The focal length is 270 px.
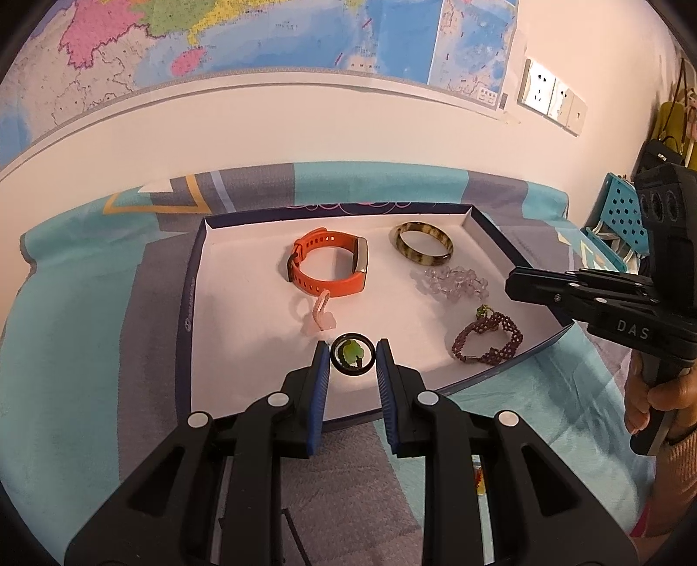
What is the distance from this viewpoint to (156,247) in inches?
8.43

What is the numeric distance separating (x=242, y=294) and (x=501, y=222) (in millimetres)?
343

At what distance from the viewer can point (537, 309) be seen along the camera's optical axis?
21.4cm

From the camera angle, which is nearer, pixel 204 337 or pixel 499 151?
pixel 204 337

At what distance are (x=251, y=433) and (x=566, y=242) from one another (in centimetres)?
50.1

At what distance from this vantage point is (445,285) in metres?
0.23

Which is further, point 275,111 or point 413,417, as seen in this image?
point 275,111

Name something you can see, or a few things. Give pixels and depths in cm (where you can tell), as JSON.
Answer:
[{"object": "blue perforated basket", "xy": [620, 213]}, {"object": "dark red bead bracelet", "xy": [487, 340]}, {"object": "mottled bangle", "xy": [422, 242]}, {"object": "pink ring", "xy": [320, 315]}, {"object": "map", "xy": [261, 39]}, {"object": "green stone", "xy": [353, 354], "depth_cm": 15.4}]

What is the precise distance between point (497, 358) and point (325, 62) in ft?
1.06

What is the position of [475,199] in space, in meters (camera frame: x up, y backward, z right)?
(0.130, -0.380, 0.198)

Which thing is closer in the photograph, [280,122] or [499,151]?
[280,122]

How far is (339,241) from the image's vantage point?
235mm

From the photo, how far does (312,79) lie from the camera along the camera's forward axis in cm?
22.3

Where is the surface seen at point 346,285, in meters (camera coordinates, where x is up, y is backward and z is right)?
(-0.003, -0.194, -0.003)

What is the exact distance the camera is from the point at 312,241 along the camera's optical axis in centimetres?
22.7

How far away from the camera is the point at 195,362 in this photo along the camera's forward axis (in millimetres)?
136

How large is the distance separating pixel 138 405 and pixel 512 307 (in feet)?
1.03

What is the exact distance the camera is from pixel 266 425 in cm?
6.7
